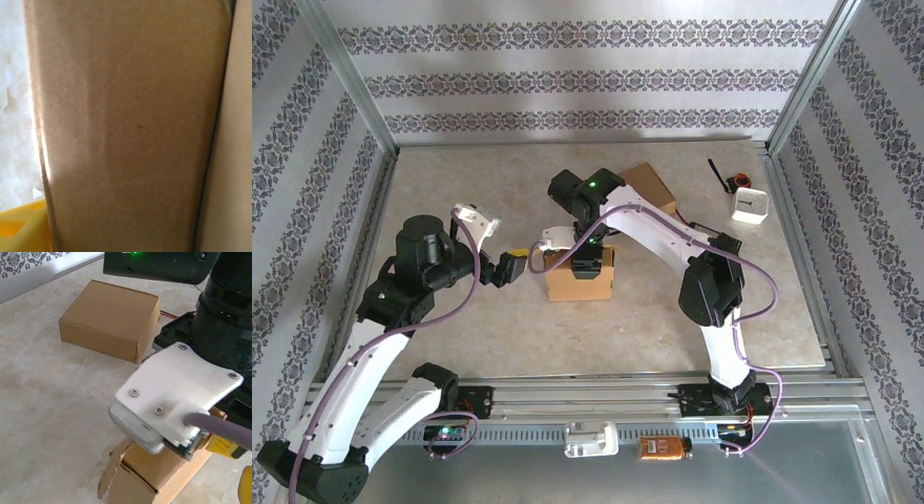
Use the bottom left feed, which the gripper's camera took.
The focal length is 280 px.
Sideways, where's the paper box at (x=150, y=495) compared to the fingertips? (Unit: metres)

0.040 m right

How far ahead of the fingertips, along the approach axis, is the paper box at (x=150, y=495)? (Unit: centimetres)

approximately 9.0 cm

